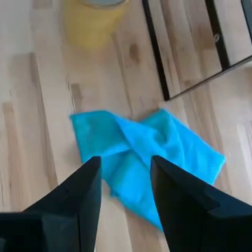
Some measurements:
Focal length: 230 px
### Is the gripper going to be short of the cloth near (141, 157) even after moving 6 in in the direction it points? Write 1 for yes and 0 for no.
1

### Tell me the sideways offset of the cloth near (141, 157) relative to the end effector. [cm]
right: 4.0 cm

